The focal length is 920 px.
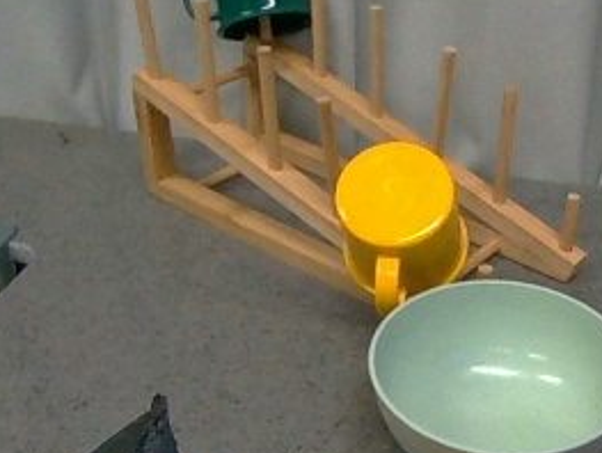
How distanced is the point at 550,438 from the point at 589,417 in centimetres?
2.5

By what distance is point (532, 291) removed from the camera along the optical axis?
20.01 inches

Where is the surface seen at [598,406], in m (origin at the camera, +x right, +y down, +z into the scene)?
(0.157, 0.095, 0.462)

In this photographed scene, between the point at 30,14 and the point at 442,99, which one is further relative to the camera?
the point at 30,14

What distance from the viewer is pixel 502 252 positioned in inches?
25.19

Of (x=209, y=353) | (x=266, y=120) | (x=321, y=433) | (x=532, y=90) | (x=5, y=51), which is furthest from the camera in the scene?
(x=5, y=51)

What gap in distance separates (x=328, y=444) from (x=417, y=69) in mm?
347

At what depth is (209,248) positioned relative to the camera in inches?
26.68

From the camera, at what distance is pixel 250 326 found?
59.2 centimetres

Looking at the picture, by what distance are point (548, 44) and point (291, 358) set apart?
0.312 m

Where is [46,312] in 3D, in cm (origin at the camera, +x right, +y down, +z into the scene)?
(-15.9, 5.6, 61.7)

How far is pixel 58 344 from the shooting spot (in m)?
0.587

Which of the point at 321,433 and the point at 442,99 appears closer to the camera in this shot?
the point at 321,433

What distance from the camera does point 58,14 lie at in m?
0.815

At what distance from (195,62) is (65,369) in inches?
12.30

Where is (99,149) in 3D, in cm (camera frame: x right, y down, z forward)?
(-16.6, -6.4, 82.2)

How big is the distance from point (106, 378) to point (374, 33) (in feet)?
1.029

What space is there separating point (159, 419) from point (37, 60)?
0.781 metres

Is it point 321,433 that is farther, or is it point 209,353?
point 209,353

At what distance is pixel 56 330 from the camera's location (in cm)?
59.9

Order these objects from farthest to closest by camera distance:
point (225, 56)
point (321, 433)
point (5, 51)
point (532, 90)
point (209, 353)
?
1. point (5, 51)
2. point (225, 56)
3. point (532, 90)
4. point (209, 353)
5. point (321, 433)

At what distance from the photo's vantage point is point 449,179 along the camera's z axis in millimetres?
514

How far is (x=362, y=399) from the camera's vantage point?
0.523 metres
